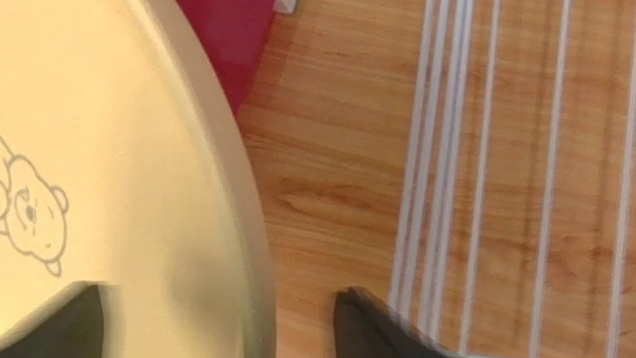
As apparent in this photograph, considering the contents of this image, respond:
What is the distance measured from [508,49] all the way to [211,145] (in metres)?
0.29

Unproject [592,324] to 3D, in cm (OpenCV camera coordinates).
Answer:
(12.5, 6.8, 34.1)

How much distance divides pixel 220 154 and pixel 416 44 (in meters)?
0.28

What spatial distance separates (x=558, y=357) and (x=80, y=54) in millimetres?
273

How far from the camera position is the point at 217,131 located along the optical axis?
0.12 meters

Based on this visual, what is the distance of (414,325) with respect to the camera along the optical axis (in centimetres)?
35.5

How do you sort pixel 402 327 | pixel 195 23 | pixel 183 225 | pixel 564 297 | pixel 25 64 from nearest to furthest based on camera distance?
pixel 402 327 < pixel 183 225 < pixel 25 64 < pixel 564 297 < pixel 195 23

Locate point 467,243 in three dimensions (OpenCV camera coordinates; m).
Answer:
(0.072, 0.032, 0.357)

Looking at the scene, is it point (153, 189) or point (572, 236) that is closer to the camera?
point (153, 189)

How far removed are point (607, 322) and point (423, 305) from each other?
0.268 ft

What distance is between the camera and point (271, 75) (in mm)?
392

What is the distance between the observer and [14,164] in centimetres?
18.3

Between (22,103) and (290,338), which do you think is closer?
(22,103)

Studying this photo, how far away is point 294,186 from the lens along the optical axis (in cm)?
37.9

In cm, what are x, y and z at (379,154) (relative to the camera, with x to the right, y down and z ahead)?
(3.0, -1.2, 37.4)

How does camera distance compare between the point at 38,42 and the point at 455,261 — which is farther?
the point at 455,261

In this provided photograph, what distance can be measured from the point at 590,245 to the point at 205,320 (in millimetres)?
249

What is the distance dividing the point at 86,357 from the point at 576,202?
290 mm

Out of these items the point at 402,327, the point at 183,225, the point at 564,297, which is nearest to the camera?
the point at 402,327

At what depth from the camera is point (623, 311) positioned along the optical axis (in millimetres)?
340

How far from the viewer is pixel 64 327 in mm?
107

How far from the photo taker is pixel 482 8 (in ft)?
1.24

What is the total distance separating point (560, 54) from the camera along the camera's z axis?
14.13 inches
